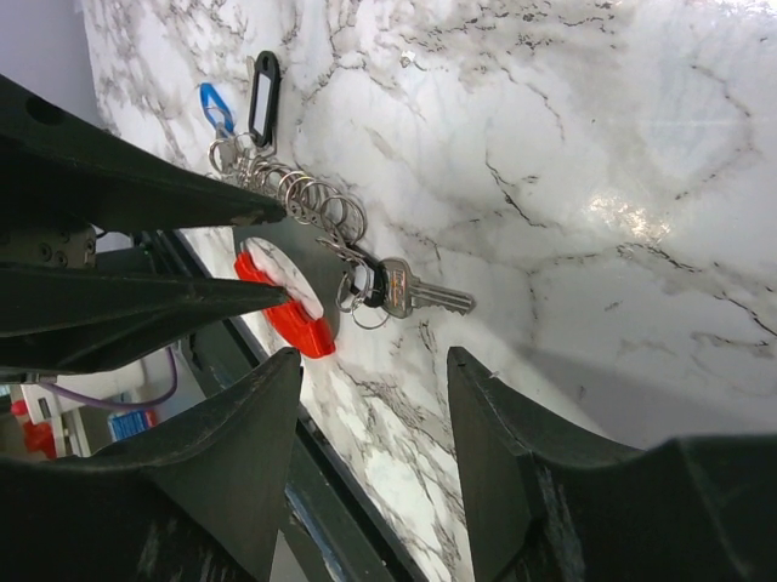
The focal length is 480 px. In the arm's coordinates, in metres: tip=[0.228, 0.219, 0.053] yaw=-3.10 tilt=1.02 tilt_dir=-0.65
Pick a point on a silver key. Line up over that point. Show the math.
Silver key: at (408, 294)
Where the gripper would land: (464, 325)
Error right in the image ~ -0.030 m
Error up in the image ~ 0.005 m
Image right, in the arm's axes = (cos(yaw), sin(yaw)) = (cos(-3.10), sin(-3.10)) = (-0.999, -0.042)
Image up, in the arm's axes = (-sin(yaw), cos(yaw)) = (0.042, -0.999)
Move = error right * image right + error up * image up = -0.030 * (-0.999, -0.042) + 0.005 * (0.042, -0.999) = (0.030, -0.004) m
Goal = tip + move = (0.228, 0.219) + (0.030, -0.004) = (0.258, 0.215) m
Length of the move = sqrt(0.030**2 + (-0.004)**2) = 0.030 m
Lined up already (within 0.02 m)? 0.030 >= 0.02, so no
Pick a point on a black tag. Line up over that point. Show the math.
Black tag: at (262, 115)
Where the gripper would land: (464, 325)
Error right in the image ~ -0.142 m
Error up in the image ~ 0.080 m
Image right, in the arm's axes = (cos(yaw), sin(yaw)) = (cos(-3.10), sin(-3.10)) = (-0.999, -0.042)
Image up, in the arm's axes = (-sin(yaw), cos(yaw)) = (0.042, -0.999)
Move = error right * image right + error up * image up = -0.142 * (-0.999, -0.042) + 0.080 * (0.042, -0.999) = (0.145, -0.074) m
Goal = tip + move = (0.228, 0.219) + (0.145, -0.074) = (0.373, 0.145) m
Length of the move = sqrt(0.145**2 + (-0.074)**2) = 0.163 m
Lined up already (within 0.02 m)? 0.163 >= 0.02, so no
